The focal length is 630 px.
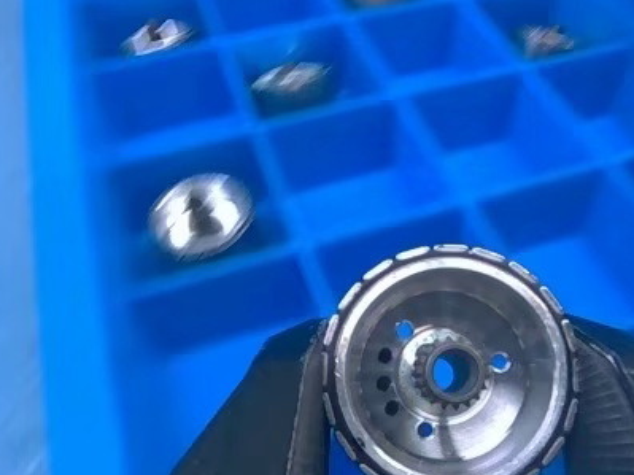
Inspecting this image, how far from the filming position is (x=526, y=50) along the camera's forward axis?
25.8 centimetres

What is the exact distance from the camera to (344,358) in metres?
0.090

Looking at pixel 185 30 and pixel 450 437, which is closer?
pixel 450 437

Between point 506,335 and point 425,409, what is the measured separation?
0.054ft

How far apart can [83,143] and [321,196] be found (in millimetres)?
85

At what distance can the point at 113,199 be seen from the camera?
0.678 ft

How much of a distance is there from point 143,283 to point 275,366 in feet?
0.416

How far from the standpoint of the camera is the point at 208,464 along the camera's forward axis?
6.7 cm

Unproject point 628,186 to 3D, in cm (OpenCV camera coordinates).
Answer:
(9.7, -1.6, 18.9)

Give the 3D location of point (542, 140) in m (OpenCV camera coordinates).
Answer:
(0.084, -0.036, 0.229)

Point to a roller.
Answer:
(448, 375)

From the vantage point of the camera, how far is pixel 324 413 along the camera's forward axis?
89 mm

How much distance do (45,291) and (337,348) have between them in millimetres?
97

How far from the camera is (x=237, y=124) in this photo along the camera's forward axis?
0.266 meters

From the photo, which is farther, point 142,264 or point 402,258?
point 142,264

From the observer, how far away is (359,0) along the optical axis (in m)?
0.297

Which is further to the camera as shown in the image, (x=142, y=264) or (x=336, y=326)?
(x=142, y=264)

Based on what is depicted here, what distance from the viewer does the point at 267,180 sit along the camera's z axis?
213mm
